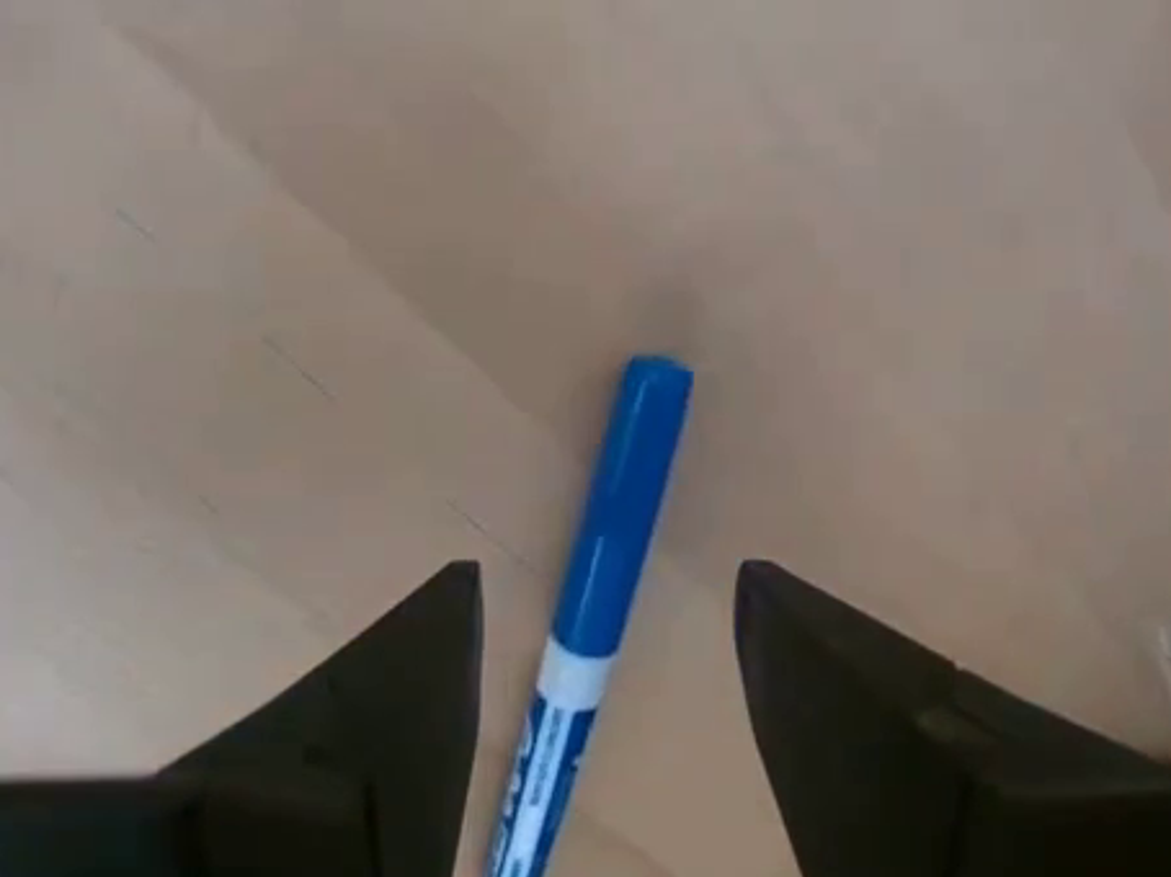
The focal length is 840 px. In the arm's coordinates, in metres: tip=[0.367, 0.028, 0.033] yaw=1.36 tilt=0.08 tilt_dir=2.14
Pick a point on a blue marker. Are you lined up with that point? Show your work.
Blue marker: pixel (602, 558)
Going straight down, the gripper lands at: (613, 563)
Error right in the image ≈ -0.002 m
Error up in the image ≈ 0.001 m
Image right, in the arm's axes = (cos(yaw), sin(yaw)) = (cos(1.36), sin(1.36)) = (0.209, 0.978)
Image up, in the arm's axes = (-sin(yaw), cos(yaw)) = (-0.978, 0.209)
Move = error right · image right + error up · image up = -0.002 · (0.209, 0.978) + 0.001 · (-0.978, 0.209) = (-0.001, -0.002) m
Target = tip + move = (0.367, 0.028) + (-0.001, -0.002) = (0.366, 0.026) m
Length of the move = √((-0.001)² + (-0.002)²) = 0.002 m
Lined up (within 0.02 m)? 0.002 < 0.02, so yes
